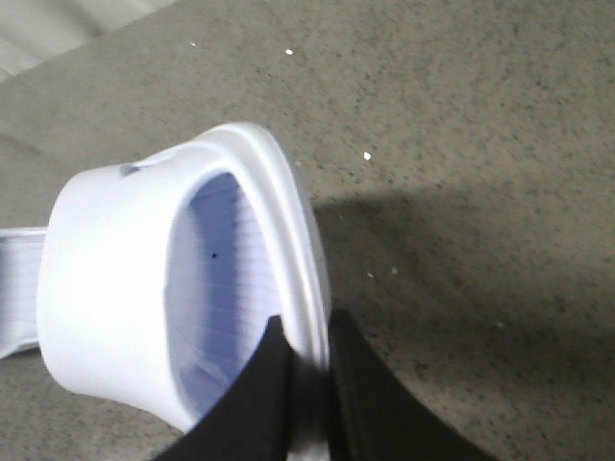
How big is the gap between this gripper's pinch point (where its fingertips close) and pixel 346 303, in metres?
0.172

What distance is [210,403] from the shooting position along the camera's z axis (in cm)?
13.1

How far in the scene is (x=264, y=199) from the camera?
0.330ft

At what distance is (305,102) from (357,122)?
0.059 metres

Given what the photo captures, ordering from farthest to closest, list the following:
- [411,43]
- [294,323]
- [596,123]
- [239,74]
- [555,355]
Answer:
[239,74]
[411,43]
[596,123]
[555,355]
[294,323]

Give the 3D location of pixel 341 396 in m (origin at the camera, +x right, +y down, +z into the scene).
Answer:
(0.005, 0.029, 0.078)

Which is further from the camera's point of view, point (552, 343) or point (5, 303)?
point (5, 303)

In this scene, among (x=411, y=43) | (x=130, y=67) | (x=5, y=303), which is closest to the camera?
(x=411, y=43)

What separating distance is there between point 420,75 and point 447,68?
0.062 ft

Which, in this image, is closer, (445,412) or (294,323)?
(294,323)

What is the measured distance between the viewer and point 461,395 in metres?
0.234

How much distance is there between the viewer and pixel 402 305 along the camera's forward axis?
0.881 ft

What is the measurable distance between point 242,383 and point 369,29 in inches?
13.80

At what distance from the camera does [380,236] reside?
0.966 feet

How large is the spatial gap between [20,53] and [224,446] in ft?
2.574

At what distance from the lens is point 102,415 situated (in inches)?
13.65

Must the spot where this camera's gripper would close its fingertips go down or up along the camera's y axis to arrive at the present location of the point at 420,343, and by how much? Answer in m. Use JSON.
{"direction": "down", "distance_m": 0.034}

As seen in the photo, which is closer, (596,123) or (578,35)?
(596,123)

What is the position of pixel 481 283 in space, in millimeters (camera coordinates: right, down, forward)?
(91, 34, 251)

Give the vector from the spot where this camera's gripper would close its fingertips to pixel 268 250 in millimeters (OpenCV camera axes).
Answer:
(-10, -26, -19)

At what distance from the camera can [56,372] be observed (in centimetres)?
14.2

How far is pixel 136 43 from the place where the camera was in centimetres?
56.8

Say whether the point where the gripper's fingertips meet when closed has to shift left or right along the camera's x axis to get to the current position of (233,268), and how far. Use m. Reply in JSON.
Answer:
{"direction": "left", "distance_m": 0.025}

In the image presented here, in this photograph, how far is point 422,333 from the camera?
10.09 inches

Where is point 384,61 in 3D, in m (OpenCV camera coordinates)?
(0.055, -0.119, 0.355)

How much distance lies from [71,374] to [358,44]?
320 millimetres

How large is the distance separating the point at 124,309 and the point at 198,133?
33.3 cm
